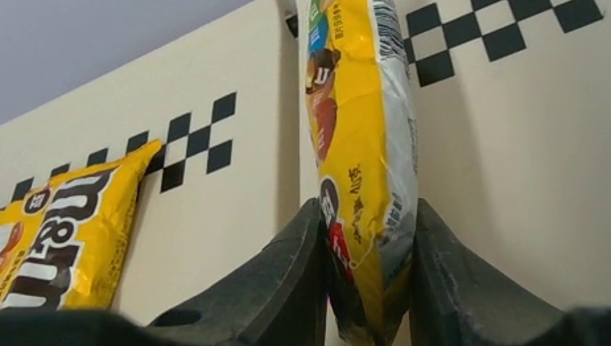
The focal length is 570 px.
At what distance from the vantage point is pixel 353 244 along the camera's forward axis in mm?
115

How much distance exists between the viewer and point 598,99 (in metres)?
0.150

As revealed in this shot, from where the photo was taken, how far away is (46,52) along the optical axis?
1.408 ft

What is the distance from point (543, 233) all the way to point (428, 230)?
0.043 m

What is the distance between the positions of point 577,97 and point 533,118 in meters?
0.013

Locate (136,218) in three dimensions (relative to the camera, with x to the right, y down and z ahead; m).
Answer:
(-0.066, 0.018, 0.235)

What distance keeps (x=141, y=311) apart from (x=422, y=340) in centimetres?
13.3

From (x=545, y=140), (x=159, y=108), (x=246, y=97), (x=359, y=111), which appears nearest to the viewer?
(x=359, y=111)

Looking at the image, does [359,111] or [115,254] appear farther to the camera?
[115,254]

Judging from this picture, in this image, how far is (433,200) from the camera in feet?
0.539

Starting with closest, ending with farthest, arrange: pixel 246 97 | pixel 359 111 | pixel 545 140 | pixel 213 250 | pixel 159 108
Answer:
1. pixel 359 111
2. pixel 545 140
3. pixel 213 250
4. pixel 246 97
5. pixel 159 108

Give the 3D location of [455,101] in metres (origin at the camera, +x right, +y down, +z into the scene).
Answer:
(0.048, -0.023, 0.176)

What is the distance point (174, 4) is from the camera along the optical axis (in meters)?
0.397

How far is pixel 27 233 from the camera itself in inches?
9.25

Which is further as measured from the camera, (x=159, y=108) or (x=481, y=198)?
(x=159, y=108)

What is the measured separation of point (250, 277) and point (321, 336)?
0.096 feet

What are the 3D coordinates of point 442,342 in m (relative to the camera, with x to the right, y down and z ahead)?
(0.017, 0.021, 0.071)

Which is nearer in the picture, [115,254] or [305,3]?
[115,254]

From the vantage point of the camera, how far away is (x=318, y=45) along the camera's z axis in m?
0.138

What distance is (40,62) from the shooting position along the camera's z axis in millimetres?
438

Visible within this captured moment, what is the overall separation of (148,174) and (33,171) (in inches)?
3.29

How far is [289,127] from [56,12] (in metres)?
0.264

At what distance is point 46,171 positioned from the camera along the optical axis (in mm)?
289
